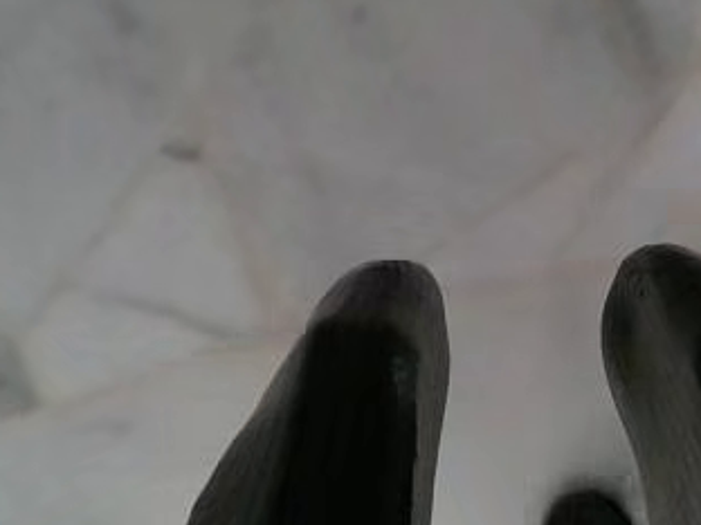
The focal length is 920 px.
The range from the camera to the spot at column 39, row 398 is 76.8 cm.
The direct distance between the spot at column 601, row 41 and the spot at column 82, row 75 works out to 44.7 cm.
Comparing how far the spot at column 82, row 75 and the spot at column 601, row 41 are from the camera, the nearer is the spot at column 601, row 41.
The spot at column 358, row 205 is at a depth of 71.5 cm.
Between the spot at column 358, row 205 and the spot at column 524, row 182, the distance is 13.1 cm.
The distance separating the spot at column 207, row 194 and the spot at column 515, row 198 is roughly 25.0 cm.
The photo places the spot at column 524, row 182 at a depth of 68.5 cm.
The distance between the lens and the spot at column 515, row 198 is 68.6 cm.
